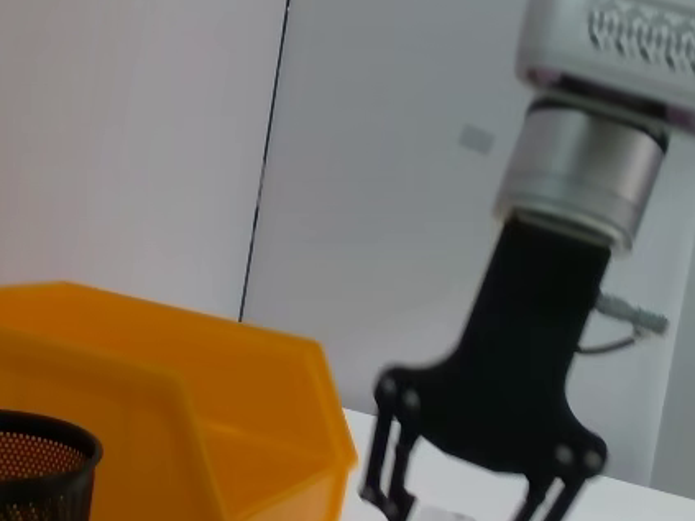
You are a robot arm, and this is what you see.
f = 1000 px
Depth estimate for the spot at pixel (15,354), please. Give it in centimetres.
About 47.4 centimetres.
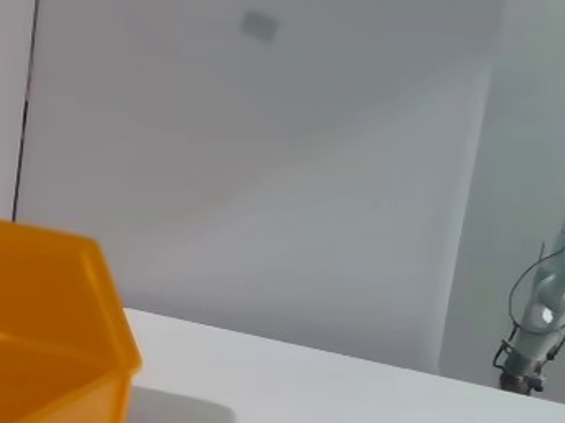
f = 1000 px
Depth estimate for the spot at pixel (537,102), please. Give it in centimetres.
About 246.5 centimetres.
